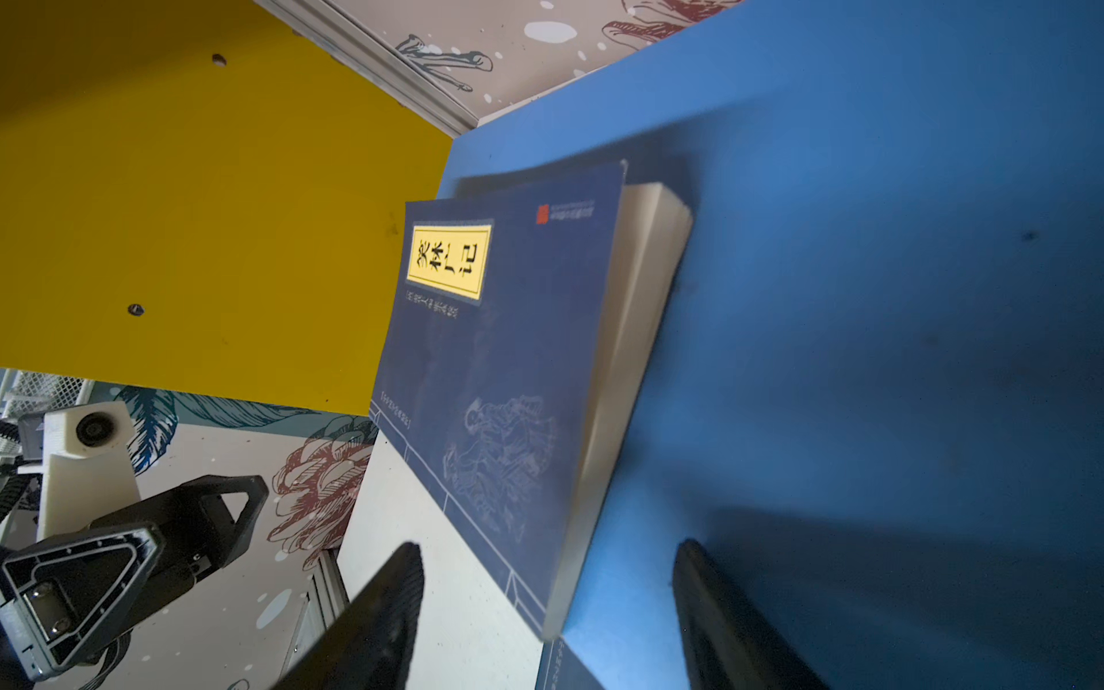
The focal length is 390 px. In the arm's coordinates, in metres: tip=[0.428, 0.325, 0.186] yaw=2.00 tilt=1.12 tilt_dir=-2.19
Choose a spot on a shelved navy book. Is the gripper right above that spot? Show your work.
Shelved navy book: at (538, 269)
Where the gripper would land: (620, 554)
Gap right in the picture ≈ -0.003 m
Gap up in the picture ≈ 0.080 m
Picture right, in the arm's axes = (cos(yaw), sin(yaw)) = (cos(2.00), sin(2.00)) = (-0.416, 0.909)
Picture up, in the arm's axes = (-sin(yaw), cos(yaw)) = (-0.909, -0.416)
Move = gap right · picture right + gap up · picture up = -0.003 · (-0.416, 0.909) + 0.080 · (-0.909, -0.416) = (-0.071, -0.036) m
New position = tip + move = (0.428, 0.325) + (-0.071, -0.036) = (0.357, 0.289) m
Distance to move = √((-0.071)² + (-0.036)²) = 0.080 m
Lined up (within 0.02 m)? 0.080 ≥ 0.02, so no
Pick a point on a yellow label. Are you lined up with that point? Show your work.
Yellow label: at (446, 267)
Where the gripper would land: (620, 554)
Gap right in the picture ≈ -0.068 m
Gap up in the picture ≈ 0.114 m
Picture right, in the arm's axes = (cos(yaw), sin(yaw)) = (cos(2.00), sin(2.00)) = (-0.416, 0.909)
Picture up, in the arm's axes = (-sin(yaw), cos(yaw)) = (-0.909, -0.416)
Move = gap right · picture right + gap up · picture up = -0.068 · (-0.416, 0.909) + 0.114 · (-0.909, -0.416) = (-0.075, -0.109) m
New position = tip + move = (0.428, 0.325) + (-0.075, -0.109) = (0.353, 0.216) m
Distance to move = √((-0.075)² + (-0.109)²) = 0.132 m
Lined up (within 0.02 m)? 0.132 ≥ 0.02, so no
